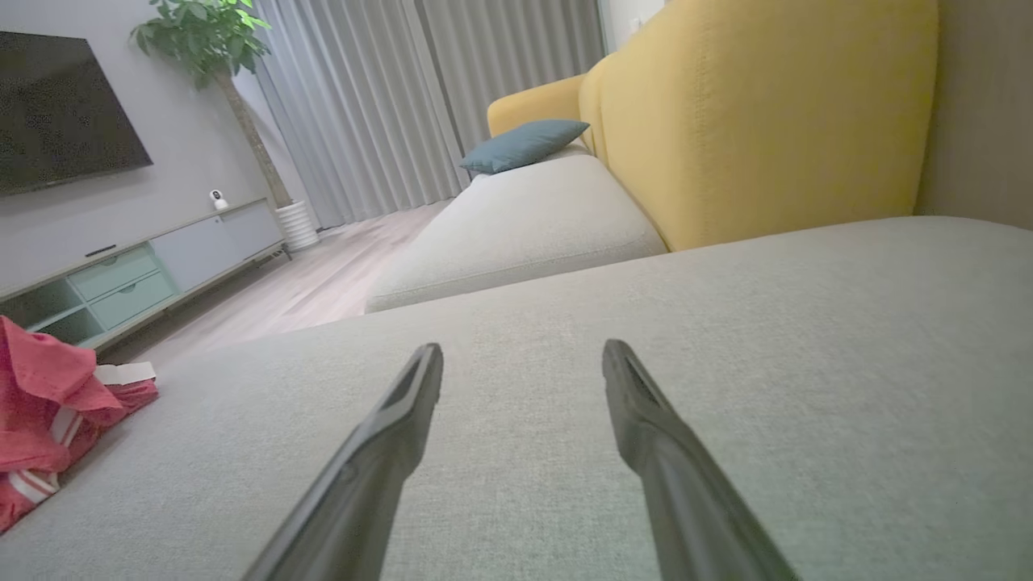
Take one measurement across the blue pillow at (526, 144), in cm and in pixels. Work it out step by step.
Real size ≈ 53.0 cm
Opposite edges: (468, 169), (580, 122)
Size in pixels = √((580 - 468)² + (169 - 122)²) = 121 px
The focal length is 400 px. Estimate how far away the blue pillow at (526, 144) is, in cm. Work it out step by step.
Depth = focal length × real size / size in pixels = 400 × 53.0 / 121 = 175.2 cm
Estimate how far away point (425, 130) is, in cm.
356.7
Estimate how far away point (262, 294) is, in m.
2.332
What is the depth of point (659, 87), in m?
0.584
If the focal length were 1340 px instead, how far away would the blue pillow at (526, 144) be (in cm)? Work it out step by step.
Depth = focal length × real size / size in pixels = 1340 × 53.0 / 121 = 586.9 cm
